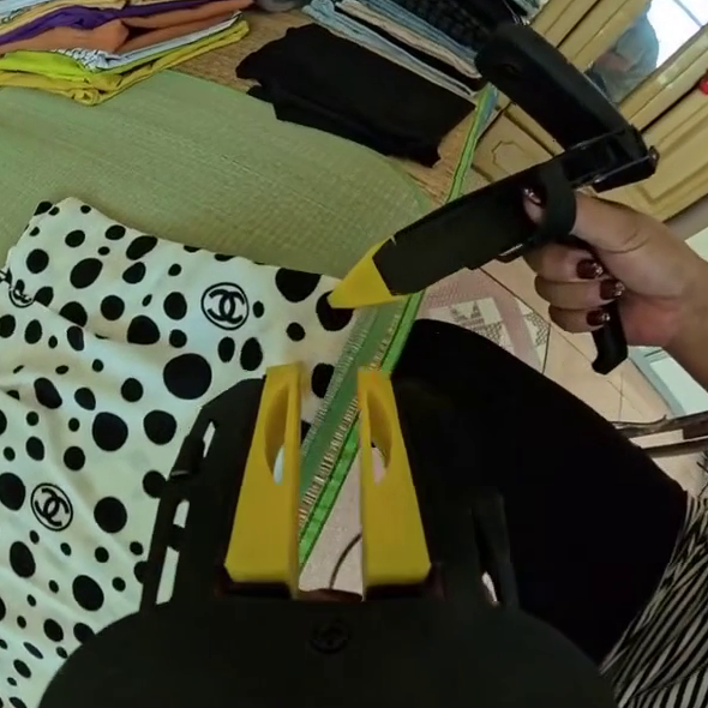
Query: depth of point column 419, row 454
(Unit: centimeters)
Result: Point column 419, row 454 sits about 8.7 cm away.
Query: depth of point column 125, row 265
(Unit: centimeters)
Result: Point column 125, row 265 sits about 23.0 cm away.
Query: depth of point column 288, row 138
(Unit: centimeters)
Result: Point column 288, row 138 sits about 35.3 cm away.
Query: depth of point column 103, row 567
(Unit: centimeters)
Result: Point column 103, row 567 sits about 16.3 cm away.
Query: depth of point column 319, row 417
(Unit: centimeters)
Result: Point column 319, row 417 sits about 25.0 cm away.
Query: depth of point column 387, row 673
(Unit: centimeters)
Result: Point column 387, row 673 sits about 3.8 cm away.
